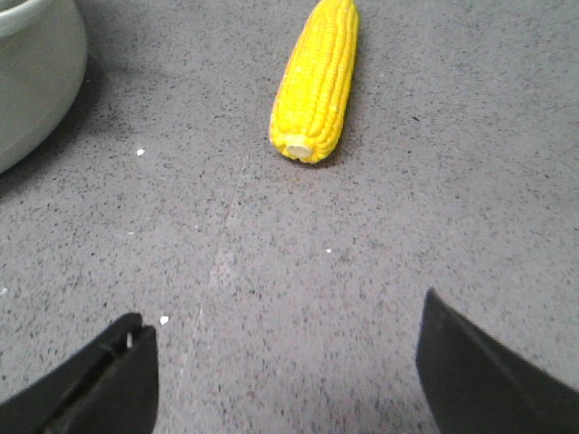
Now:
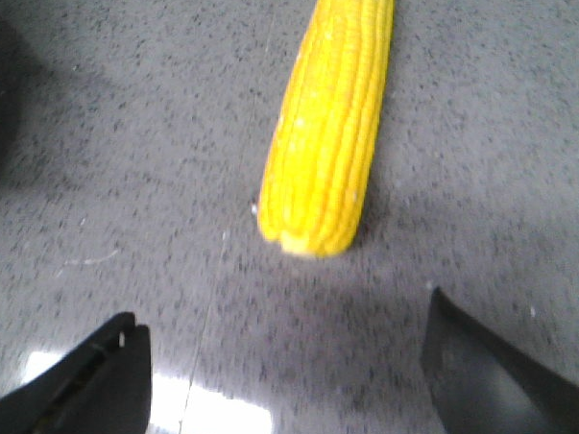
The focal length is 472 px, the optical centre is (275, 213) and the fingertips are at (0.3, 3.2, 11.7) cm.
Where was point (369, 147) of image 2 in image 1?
[344, 87]
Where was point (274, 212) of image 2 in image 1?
[280, 117]
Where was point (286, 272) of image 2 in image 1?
[289, 180]
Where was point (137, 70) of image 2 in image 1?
[184, 68]
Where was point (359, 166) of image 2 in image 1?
[338, 93]
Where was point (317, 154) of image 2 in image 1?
[309, 83]
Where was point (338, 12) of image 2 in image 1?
[321, 16]
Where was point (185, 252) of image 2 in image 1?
[215, 168]
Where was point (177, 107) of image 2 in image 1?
[211, 87]
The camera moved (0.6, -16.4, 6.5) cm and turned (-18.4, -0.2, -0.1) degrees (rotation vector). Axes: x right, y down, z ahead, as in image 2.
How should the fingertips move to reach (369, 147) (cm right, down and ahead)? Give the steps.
Match in image 1: (344, 87)
Lens distortion: small
With the camera's turn undone = (344, 87) rotated by (18.4, 0.2, 0.1) degrees = (357, -98)
Disparity in y = -98 - 147 = -245 px
Pixels from centre = -98 - 213 = -311 px
Depth = (focal length · move down - pixels from centre · move ahead) / disparity = (472 · (-16.4) - (-311) · 6.5) / (-245) = (-7740.8 - (-2021.5)) / (-245) = -5719.3 / (-245) = 23.3 cm
Right of the camera = (x - centre x) · depth / focal length = (369 - 275) · 23.3 / 472 = 4.6 cm
Down from the camera = (y - centre y) · depth / focal length = (147 - 213) · 23.3 / 472 = -3.3 cm
Offset = (right, down, depth) - fingertips = (4.6, -3.3, 23.3) - (0.3, 3.2, 11.7) = (4.3, -6.5, 11.6) cm
Between the fingers? no
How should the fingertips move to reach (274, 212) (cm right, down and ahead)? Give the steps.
Match in image 1: (280, 117)
Lens distortion: small
With the camera's turn undone = (280, 117) rotated by (18.4, 0.2, 0.1) degrees = (283, -58)
Disparity in y = -58 - 212 = -270 px
Pixels from centre = -58 - 213 = -271 px
Depth = (focal length · move down - pixels from centre · move ahead) / disparity = (472 · (-16.4) - (-271) · 6.5) / (-270) = (-7740.8 - (-1761.5)) / (-270) = -5979.3 / (-270) = 22.1 cm
Right of the camera = (x - centre x) · depth / focal length = (274 - 275) · 22.1 / 472 = 0.0 cm
Down from the camera = (y - centre y) · depth / focal length = (212 - 213) · 22.1 / 472 = 0.0 cm
Offset = (right, down, depth) - fingertips = (0.0, 0.0, 22.1) - (0.3, 3.2, 11.7) = (-0.3, -3.2, 10.4) cm
Between the fingers? no
